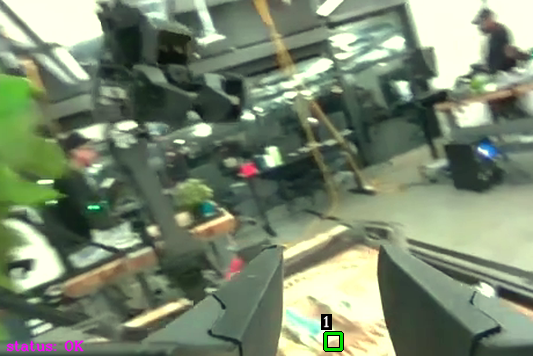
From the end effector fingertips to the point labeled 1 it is 42 centimetres.
